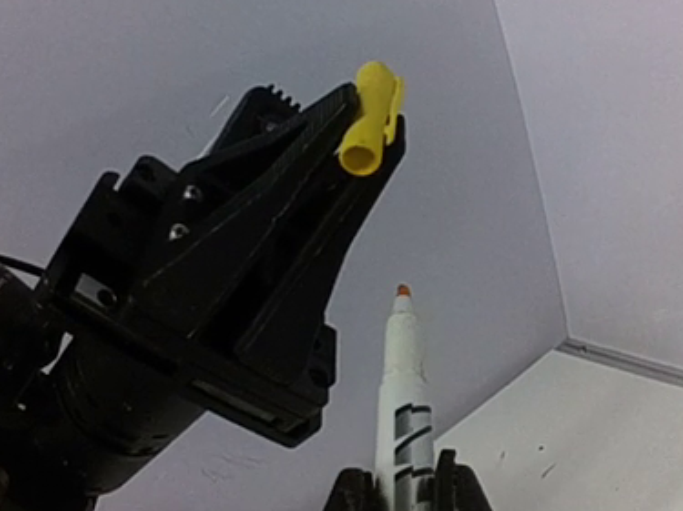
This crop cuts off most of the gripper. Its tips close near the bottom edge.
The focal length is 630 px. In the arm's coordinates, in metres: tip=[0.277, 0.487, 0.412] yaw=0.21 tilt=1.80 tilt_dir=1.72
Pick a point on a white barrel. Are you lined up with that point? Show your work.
White barrel: pixel (403, 419)
Going straight down, the gripper lands at: (416, 491)
Error right in the picture ~ -0.001 m
Error up in the picture ~ 0.011 m
Picture right, in the arm's axes = (cos(yaw), sin(yaw)) = (cos(0.21), sin(0.21)) = (0.978, 0.208)
Picture up, in the arm's axes = (-sin(yaw), cos(yaw)) = (-0.208, 0.978)
Move = error right * picture right + error up * picture up = -0.001 * (0.978, 0.208) + 0.011 * (-0.208, 0.978) = (-0.003, 0.011) m
Goal = tip + move = (0.277, 0.487) + (-0.003, 0.011) = (0.274, 0.498) m
Distance to move = sqrt((-0.003)**2 + 0.011**2) = 0.011 m
Lined up (within 0.02 m)? 0.011 < 0.02, so yes
